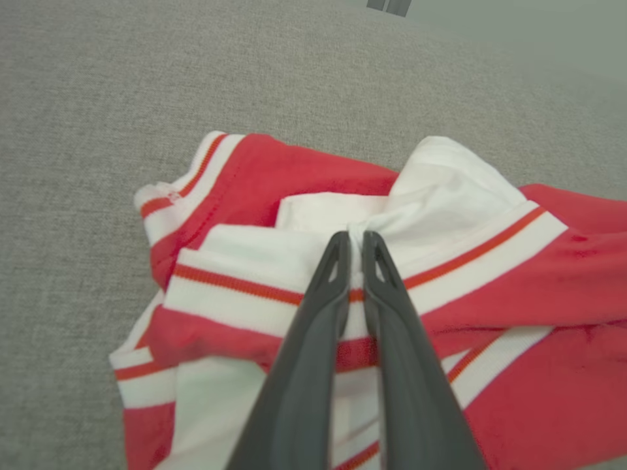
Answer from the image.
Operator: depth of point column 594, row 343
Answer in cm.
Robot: 12.0cm.
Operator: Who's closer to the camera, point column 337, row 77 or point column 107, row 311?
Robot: Point column 107, row 311.
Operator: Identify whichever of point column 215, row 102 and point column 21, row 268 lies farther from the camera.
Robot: Point column 215, row 102.
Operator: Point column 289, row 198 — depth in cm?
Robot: 11.7cm.
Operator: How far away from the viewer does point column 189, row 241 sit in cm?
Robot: 10.5cm.
